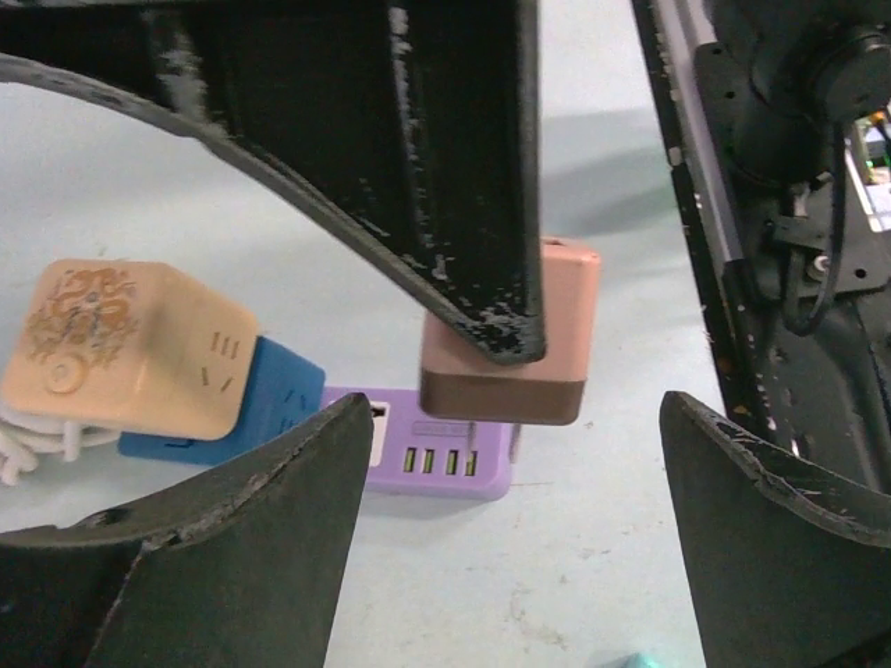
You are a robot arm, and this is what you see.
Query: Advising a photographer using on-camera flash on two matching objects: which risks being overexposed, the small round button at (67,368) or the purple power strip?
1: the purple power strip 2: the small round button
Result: 2: the small round button
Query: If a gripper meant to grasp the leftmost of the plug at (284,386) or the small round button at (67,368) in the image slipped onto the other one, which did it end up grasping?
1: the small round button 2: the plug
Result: 2: the plug
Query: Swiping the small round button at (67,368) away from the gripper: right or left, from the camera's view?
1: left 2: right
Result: 1: left
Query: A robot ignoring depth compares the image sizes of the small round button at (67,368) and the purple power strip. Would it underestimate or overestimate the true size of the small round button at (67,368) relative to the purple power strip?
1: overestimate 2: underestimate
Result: 1: overestimate
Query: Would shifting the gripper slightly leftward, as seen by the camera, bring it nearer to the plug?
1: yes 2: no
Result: 1: yes
